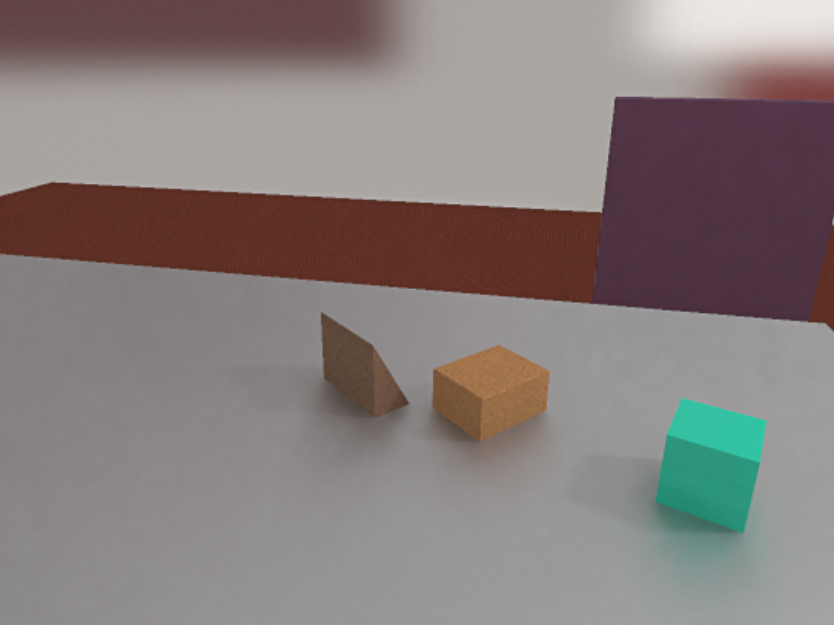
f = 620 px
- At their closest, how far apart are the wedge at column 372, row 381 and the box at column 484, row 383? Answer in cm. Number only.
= 2
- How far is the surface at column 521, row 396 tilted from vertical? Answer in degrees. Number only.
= 0
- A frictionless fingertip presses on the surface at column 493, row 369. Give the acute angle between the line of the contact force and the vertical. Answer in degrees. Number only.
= 0
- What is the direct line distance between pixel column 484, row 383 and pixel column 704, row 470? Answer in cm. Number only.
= 15
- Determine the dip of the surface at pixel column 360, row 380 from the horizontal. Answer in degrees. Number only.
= 90
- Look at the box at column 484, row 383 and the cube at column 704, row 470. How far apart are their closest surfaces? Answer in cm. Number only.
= 10
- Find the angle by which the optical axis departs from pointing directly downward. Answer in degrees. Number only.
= 66
